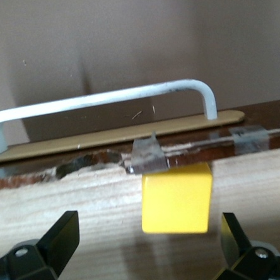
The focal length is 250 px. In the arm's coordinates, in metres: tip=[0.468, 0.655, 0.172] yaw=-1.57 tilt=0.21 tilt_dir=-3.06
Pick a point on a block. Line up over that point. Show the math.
Block: at (176, 198)
Where the gripper would land: (153, 211)
Error right in the image: about 0.016 m
Error up in the image: about 0.010 m
Image right, in the arm's axes = (cos(yaw), sin(yaw)) = (cos(-1.57), sin(-1.57)) = (0.001, -1.000)
Image up, in the arm's axes = (-sin(yaw), cos(yaw)) = (1.000, 0.001)
Move = error right * image right + error up * image up = 0.016 * (0.001, -1.000) + 0.010 * (1.000, 0.001) = (0.010, -0.016) m
New position = tip + move = (0.468, 0.655) + (0.010, -0.016) = (0.478, 0.639) m
Distance to move = sqrt(0.010^2 + (-0.016)^2) = 0.019 m
Lined up before moving (within 0.02 m)? 0.019 < 0.02, so yes
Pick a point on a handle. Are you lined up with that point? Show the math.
Handle: at (91, 103)
Where the gripper would land: (153, 211)
Error right in the image: about -0.040 m
Error up in the image: about 0.073 m
Image right, in the arm's axes = (cos(yaw), sin(yaw)) = (cos(-1.57), sin(-1.57)) = (0.001, -1.000)
Image up, in the arm's axes = (-sin(yaw), cos(yaw)) = (1.000, 0.001)
Move = error right * image right + error up * image up = -0.040 * (0.001, -1.000) + 0.073 * (1.000, 0.001) = (0.073, 0.040) m
New position = tip + move = (0.468, 0.655) + (0.073, 0.040) = (0.541, 0.695) m
Distance to move = sqrt(0.073^2 + 0.040^2) = 0.083 m
Lined up (within 0.02 m)? 0.083 >= 0.02, so no
